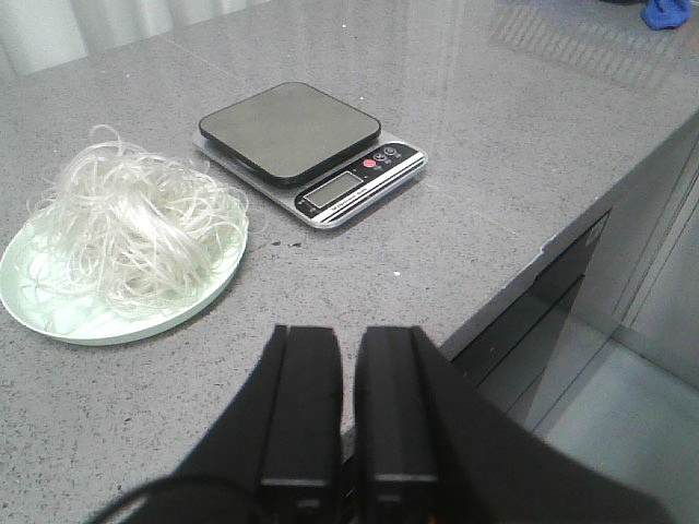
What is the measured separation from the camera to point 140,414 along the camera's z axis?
33.8cm

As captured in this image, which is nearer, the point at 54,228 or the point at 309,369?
the point at 309,369

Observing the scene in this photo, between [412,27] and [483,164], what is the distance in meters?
0.350

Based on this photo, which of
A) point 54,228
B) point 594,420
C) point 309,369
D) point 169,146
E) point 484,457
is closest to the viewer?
point 484,457

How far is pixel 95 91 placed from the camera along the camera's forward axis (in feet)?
2.167

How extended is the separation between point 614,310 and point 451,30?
2.475 feet

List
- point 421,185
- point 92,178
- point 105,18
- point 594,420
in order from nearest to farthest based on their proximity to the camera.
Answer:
1. point 92,178
2. point 421,185
3. point 105,18
4. point 594,420

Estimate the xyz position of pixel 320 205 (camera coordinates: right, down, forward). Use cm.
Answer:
(-2.5, -2.7, 45.0)

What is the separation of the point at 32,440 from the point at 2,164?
1.098 feet

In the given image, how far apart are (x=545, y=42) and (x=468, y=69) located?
5.61 inches

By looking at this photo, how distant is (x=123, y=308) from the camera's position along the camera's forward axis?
14.88 inches

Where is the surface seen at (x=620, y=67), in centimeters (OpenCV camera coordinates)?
(34.4, -21.7, 68.7)

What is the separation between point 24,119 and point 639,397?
124.3 cm

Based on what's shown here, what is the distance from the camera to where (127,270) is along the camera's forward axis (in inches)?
14.65

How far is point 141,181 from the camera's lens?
37.6 centimetres

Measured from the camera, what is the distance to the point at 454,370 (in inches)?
3.77

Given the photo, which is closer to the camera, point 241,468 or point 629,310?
point 241,468

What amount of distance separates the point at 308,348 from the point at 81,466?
28.0cm

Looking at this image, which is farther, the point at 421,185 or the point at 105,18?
the point at 105,18

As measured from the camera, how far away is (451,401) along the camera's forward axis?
0.279ft

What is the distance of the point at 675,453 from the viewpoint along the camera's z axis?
1.085 metres

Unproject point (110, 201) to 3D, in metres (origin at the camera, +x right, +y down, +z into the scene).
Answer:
(-0.164, -0.025, 0.370)

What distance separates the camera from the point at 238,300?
40.5cm
